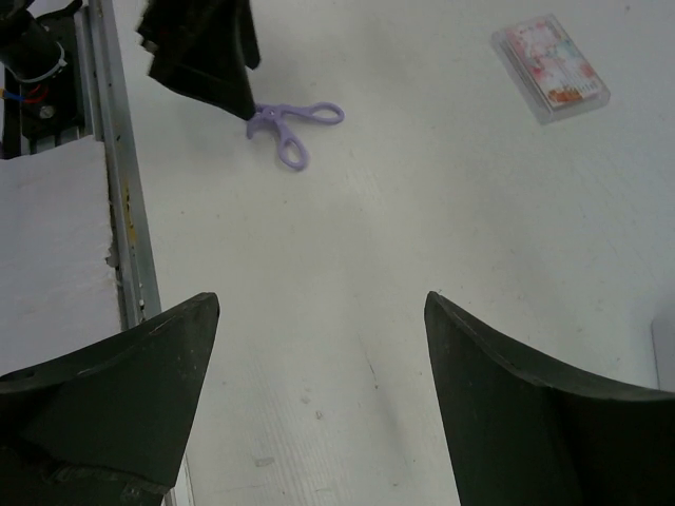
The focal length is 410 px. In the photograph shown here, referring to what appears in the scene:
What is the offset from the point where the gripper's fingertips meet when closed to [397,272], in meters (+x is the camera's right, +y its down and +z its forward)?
(0.056, -0.005, 0.196)

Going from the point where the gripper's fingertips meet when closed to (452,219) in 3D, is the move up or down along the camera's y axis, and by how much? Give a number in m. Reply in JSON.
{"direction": "up", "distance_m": 0.050}

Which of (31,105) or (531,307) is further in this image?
(31,105)

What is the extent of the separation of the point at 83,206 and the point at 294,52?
0.281 meters

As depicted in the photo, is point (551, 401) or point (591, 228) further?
point (591, 228)

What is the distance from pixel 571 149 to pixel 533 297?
0.483ft

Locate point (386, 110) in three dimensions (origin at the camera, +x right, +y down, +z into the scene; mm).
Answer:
(49, -149, 412)

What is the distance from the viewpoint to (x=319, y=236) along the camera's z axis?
0.369 m

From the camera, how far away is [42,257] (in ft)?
1.323

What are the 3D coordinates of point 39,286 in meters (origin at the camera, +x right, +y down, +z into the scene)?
(-0.285, 0.026, 0.391)

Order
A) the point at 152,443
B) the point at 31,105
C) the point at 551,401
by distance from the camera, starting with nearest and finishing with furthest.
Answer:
1. the point at 551,401
2. the point at 152,443
3. the point at 31,105

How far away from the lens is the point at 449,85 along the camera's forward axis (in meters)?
0.412

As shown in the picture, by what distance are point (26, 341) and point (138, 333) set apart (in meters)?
0.357

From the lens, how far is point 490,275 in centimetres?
33.3

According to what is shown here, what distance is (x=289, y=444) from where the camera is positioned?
0.306 meters

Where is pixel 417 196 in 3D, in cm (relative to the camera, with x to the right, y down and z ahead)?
(7.1, -5.6, 37.0)

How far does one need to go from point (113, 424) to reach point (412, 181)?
33.2 centimetres

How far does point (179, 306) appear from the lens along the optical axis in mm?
130

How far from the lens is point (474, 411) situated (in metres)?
0.097

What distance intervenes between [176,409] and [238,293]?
24.8 cm

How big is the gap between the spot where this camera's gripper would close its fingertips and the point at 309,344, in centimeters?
19.1

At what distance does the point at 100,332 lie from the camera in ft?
1.188

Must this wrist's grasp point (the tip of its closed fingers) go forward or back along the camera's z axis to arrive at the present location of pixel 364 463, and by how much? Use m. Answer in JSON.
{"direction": "forward", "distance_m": 0.144}

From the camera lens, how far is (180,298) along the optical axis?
1.199 ft

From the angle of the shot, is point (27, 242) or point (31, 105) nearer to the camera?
point (27, 242)

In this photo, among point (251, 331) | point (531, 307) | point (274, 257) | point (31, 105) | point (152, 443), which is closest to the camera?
point (152, 443)

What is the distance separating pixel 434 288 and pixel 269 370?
0.148 metres
